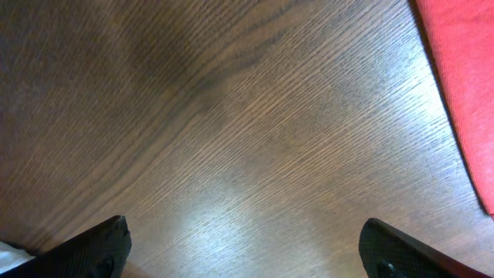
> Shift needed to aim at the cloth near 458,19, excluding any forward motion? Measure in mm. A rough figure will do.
Slide 107 mm to the right and 73 mm up.
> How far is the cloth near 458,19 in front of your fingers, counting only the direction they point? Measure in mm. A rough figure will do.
66 mm more.
